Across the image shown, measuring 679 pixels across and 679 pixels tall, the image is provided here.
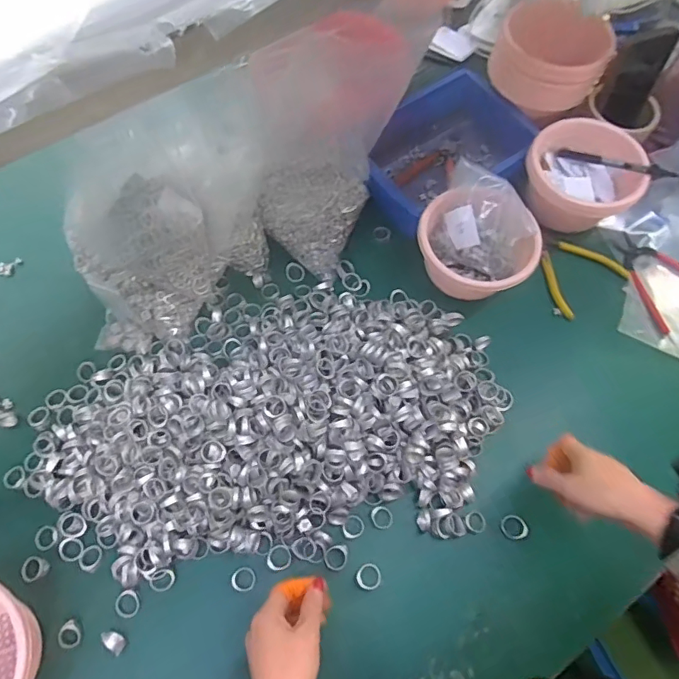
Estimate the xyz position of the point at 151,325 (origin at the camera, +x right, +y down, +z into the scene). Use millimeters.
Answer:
(-248, -18, 656)

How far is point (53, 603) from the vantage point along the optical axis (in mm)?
536

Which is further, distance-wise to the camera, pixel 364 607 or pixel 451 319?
pixel 451 319

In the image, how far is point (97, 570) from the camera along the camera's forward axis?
55.0cm

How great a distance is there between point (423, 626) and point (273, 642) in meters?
0.196

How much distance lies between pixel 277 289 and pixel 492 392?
31.7cm

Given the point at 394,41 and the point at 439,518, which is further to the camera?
the point at 439,518

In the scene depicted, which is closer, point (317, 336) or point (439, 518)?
point (439, 518)

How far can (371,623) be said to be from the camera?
1.801 feet

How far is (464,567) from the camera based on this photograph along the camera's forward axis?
569 mm

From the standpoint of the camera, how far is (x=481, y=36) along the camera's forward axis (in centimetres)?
91.6

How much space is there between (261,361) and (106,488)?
227mm

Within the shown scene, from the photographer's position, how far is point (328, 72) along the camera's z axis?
0.526 m

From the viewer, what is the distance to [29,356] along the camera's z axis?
662 mm

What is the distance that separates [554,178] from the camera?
0.724 meters

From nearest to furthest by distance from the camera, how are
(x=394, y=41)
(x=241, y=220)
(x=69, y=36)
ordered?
1. (x=69, y=36)
2. (x=394, y=41)
3. (x=241, y=220)

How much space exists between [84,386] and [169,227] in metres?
0.233

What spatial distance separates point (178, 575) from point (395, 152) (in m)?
0.742

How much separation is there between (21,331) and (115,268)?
16.6 cm

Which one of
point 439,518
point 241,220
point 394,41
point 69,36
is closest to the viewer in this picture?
point 69,36

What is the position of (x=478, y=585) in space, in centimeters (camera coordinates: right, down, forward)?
(15.2, 27.1, 56.4)

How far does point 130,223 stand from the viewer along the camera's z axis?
23.43 inches

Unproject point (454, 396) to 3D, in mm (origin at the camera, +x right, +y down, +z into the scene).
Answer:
(140, 70, 626)
